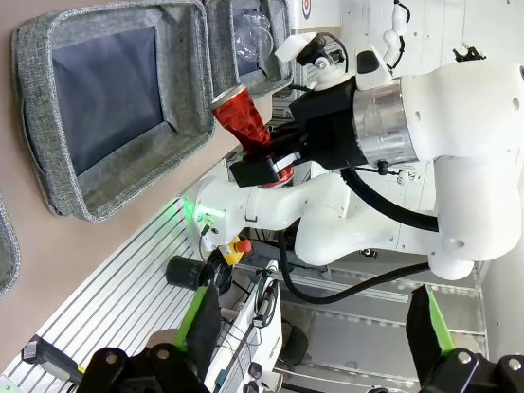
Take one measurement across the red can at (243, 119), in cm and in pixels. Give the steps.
Real span: about 4.0 cm
Edge pixels: (226, 129), (257, 112)
Span in pixels = sqrt((257 - 226)^2 + (129 - 112)^2) = 35 px
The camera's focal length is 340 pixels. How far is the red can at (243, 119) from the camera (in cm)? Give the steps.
Depth = focal length * real span / span in pixels = 340 * 4.0 / 35 = 38.9 cm
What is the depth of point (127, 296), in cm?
67.3
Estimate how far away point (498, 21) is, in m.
2.422
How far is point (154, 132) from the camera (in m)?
0.493
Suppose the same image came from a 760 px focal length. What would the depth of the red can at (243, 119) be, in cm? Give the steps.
Depth = focal length * real span / span in pixels = 760 * 4.0 / 35 = 86.9 cm
